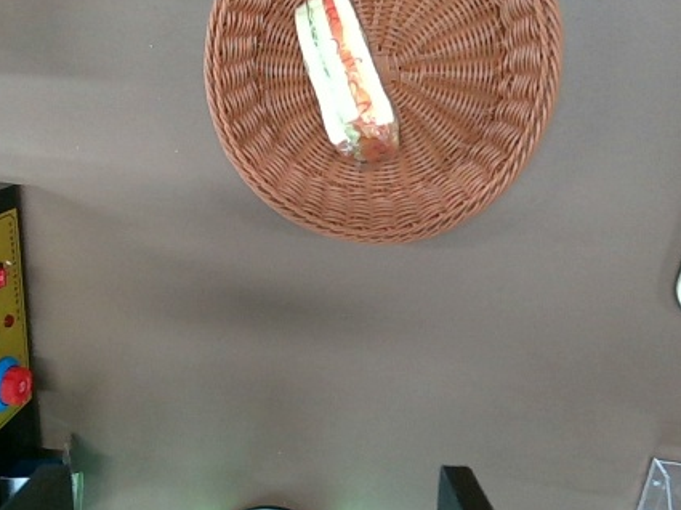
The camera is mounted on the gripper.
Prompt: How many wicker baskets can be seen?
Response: There is one wicker basket.

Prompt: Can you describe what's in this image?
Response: A wrapped sandwich lies in a round reddish-brown wicker basket on a grey surface, with a yellow panel with red buttons partly visible at the left edge.

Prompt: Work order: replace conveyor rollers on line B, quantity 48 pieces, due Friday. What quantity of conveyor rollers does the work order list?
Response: The work order lists 48 pieces.

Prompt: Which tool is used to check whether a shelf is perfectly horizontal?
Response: A spirit level

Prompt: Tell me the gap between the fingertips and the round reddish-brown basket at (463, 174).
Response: ~0.44 m

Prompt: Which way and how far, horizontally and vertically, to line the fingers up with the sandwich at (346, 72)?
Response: 0.04 m right and 0.15 m up

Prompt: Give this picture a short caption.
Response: Wrapped sandwich in a woven basket

